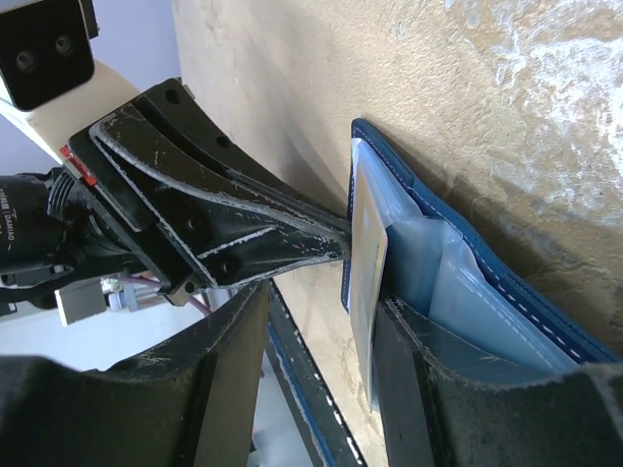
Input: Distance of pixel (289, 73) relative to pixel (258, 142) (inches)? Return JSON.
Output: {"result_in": 4}
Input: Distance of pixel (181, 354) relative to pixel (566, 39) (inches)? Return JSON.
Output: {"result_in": 4}
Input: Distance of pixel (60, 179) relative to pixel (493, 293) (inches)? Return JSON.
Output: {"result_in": 10}
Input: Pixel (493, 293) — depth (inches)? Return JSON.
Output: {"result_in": 4}
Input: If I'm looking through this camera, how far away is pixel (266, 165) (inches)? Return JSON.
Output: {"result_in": 12}
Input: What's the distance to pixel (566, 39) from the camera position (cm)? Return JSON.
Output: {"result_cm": 8}
